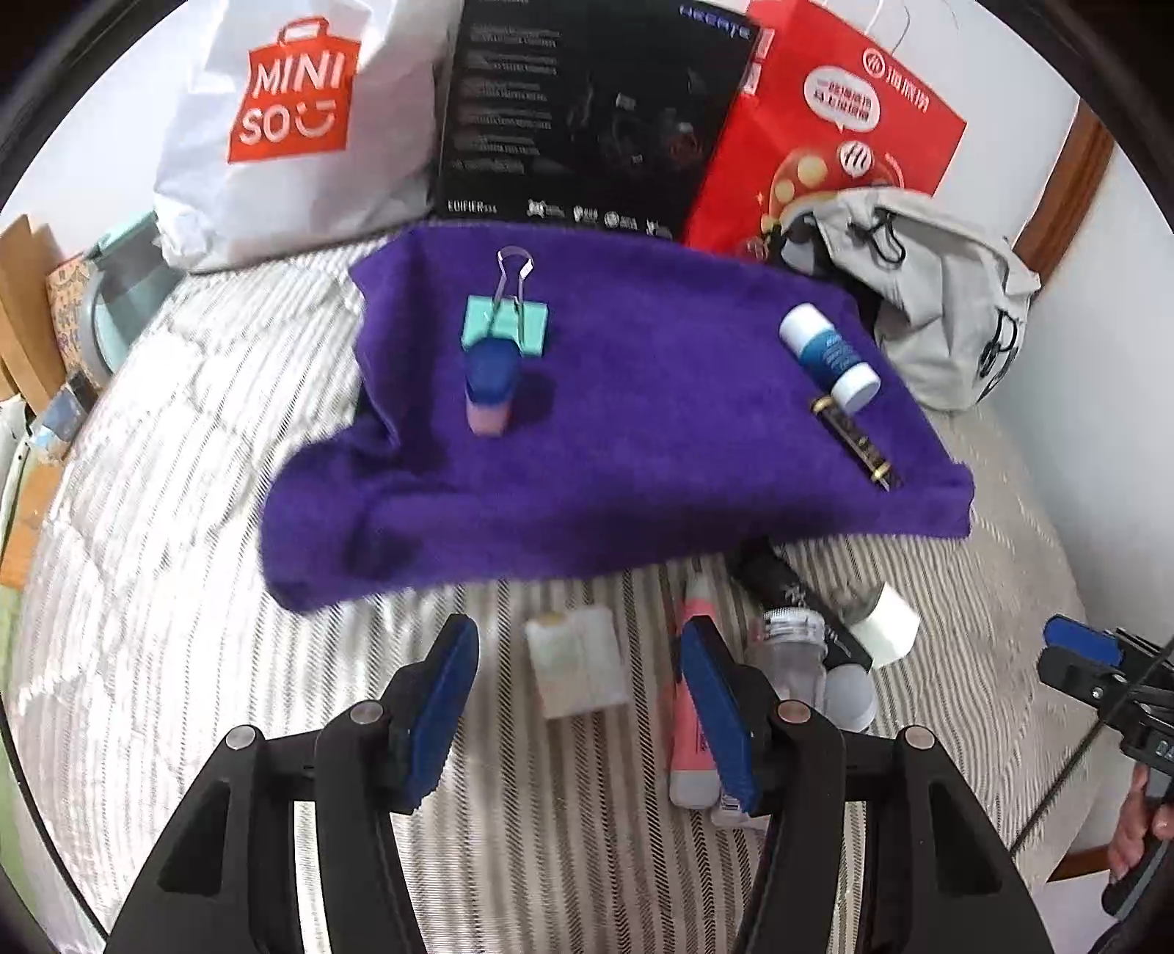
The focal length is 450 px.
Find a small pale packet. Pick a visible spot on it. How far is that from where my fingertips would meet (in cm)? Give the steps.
Where the fingertips would meet: at (579, 625), depth ≈ 13.1 cm
Small pale packet: at (580, 665), depth ≈ 12.7 cm
Ahead = object depth − fingertip depth = 12.7 − 13.1 = -0.4 cm
Right of the fingertips ≈ 0.0 cm
Down from the fingertips ≈ 1.1 cm
Total distance = √(ahead² + right² + down²) = √((-0.4)² + 0.0² + 1.1²) = 1.2 cm
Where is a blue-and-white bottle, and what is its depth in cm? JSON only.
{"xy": [830, 357], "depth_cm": 24.7}
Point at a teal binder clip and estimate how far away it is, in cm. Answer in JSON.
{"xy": [507, 320], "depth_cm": 21.5}
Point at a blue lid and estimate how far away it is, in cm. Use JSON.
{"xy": [490, 390], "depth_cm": 16.5}
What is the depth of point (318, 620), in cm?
14.1
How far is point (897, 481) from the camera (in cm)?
22.7
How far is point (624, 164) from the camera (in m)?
0.275
